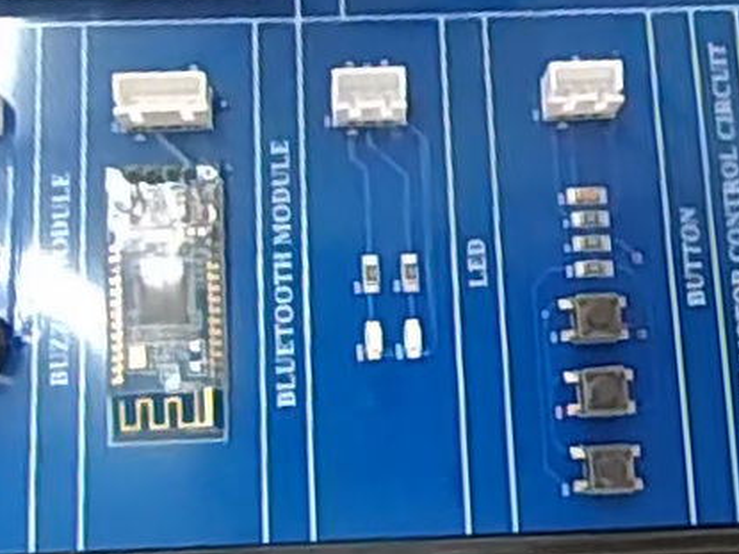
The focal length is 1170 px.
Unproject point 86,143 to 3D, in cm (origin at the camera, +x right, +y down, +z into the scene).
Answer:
(-4.0, -1.9, 16.8)

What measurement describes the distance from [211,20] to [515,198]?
5.2 centimetres

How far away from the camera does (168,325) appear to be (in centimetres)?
15.9

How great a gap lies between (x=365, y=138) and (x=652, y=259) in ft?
0.15

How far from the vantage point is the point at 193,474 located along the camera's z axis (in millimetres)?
159

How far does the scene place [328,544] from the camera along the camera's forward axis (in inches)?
6.21

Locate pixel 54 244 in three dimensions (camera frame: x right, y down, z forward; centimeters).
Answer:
(-4.4, -0.4, 16.5)

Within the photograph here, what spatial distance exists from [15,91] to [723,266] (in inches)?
4.13

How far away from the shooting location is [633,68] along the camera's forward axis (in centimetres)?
17.1

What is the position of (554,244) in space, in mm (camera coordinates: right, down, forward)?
(26, -5, 167)

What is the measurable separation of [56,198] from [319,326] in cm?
4.2

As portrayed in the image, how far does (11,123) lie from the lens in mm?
168

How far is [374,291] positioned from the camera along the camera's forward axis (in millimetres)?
165

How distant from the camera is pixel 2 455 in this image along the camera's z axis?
160 mm

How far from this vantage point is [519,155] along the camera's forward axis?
6.67 inches

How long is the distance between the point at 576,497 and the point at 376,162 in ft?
0.18

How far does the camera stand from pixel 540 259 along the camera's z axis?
0.546 ft

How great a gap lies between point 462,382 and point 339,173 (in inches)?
1.36
